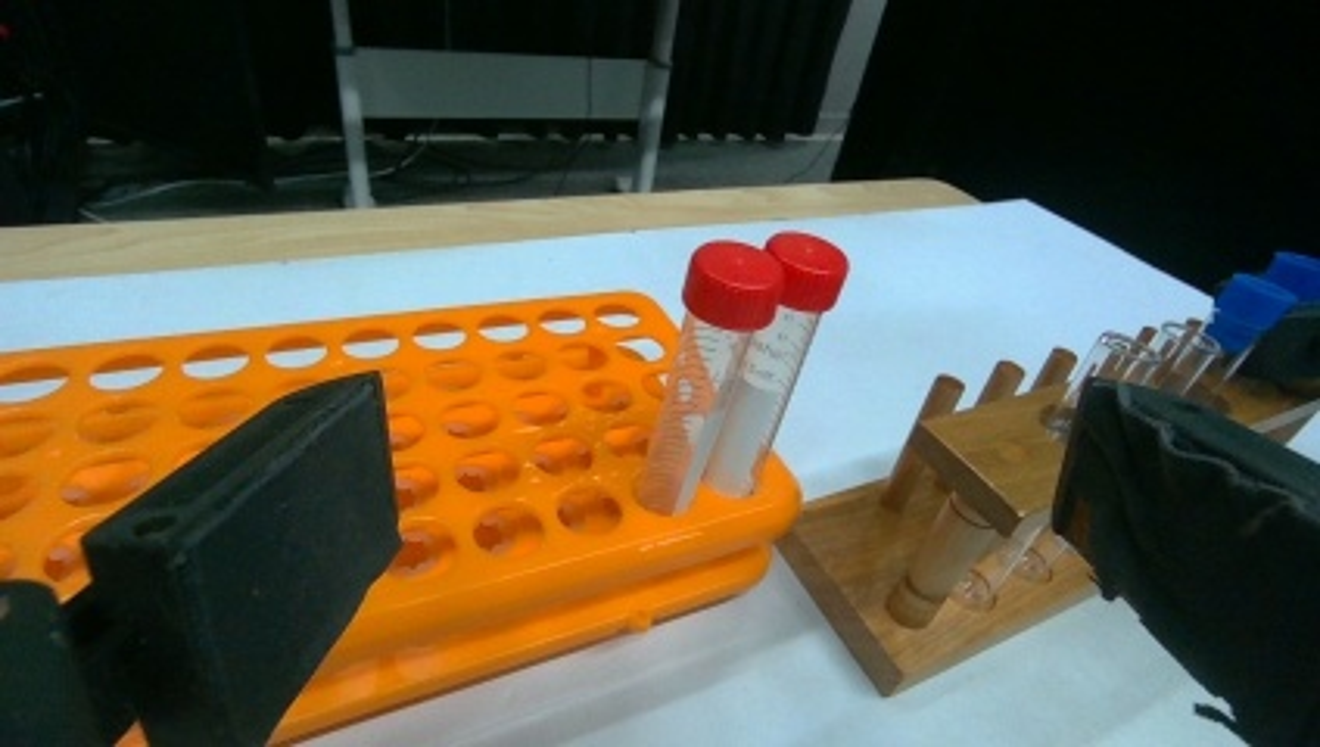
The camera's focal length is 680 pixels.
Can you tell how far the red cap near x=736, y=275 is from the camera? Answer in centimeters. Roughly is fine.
~14 centimeters

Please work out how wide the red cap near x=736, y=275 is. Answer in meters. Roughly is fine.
~0.02 meters

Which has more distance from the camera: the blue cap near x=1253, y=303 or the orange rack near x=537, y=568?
the blue cap

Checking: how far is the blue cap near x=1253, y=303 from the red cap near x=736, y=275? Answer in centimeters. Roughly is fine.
~17 centimeters

